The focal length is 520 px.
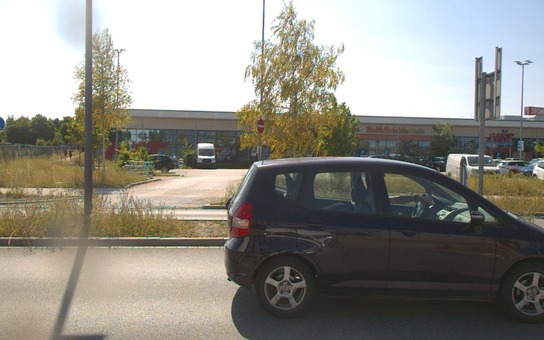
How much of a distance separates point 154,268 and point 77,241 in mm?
2146

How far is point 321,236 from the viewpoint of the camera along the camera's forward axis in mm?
5037

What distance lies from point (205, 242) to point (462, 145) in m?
72.6

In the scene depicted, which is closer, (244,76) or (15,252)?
(15,252)

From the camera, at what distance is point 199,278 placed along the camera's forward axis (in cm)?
513

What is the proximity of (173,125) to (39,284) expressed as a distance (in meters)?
62.6

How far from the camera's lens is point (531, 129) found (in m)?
74.0

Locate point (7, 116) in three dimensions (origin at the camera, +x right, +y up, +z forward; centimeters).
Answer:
(-1076, 208, 2129)

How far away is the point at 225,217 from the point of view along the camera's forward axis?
5090mm

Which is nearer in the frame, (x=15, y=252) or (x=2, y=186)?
(x=15, y=252)

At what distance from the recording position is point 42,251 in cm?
805

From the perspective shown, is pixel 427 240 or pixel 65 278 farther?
pixel 65 278

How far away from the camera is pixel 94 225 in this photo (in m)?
8.97

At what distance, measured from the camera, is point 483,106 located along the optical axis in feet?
55.2

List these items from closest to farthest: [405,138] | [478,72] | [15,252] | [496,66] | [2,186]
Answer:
[15,252] → [496,66] → [478,72] → [2,186] → [405,138]

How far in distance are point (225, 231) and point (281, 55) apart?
787 inches

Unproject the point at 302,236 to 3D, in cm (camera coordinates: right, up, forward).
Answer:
(29, -61, 504)

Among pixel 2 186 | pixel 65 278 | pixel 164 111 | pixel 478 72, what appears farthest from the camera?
pixel 164 111

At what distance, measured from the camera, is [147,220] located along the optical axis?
31.4ft

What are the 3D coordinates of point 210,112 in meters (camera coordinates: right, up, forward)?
(-7.42, 6.67, 63.72)

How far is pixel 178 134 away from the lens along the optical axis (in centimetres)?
6775

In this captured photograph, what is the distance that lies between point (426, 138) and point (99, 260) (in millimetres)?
69111

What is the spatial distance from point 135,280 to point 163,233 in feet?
8.46
